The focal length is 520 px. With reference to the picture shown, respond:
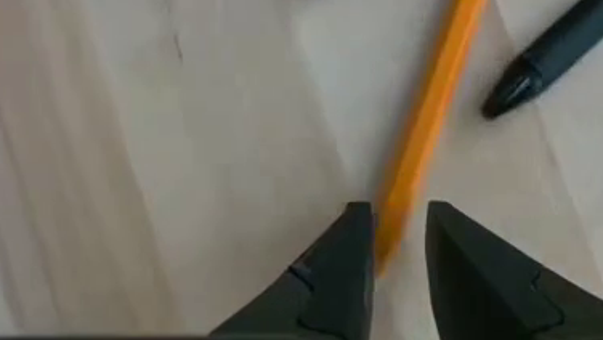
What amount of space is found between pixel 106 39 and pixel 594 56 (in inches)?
4.42

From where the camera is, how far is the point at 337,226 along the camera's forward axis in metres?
0.092

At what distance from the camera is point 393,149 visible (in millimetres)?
116

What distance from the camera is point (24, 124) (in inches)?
4.83

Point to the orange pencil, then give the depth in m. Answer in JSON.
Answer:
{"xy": [446, 82], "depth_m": 0.113}

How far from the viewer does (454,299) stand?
3.29 inches

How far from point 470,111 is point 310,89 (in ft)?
0.121

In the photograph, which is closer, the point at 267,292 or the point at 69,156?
the point at 267,292

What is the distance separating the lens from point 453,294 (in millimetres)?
84

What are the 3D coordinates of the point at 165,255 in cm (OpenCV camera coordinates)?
(-2.9, 1.8, 11.8)

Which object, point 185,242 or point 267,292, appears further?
point 185,242

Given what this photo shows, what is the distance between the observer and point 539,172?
113 mm

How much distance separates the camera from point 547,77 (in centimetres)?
10.9

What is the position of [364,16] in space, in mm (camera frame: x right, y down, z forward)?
(15, -35, 118)

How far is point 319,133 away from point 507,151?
0.140 feet

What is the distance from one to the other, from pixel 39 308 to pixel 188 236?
0.115 ft

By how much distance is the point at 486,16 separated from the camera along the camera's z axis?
0.116 metres
